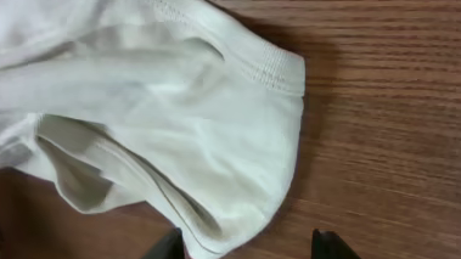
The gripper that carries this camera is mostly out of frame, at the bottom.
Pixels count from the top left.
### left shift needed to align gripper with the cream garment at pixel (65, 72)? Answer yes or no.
Yes.

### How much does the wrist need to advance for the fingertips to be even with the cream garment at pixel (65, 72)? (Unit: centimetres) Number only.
11.0

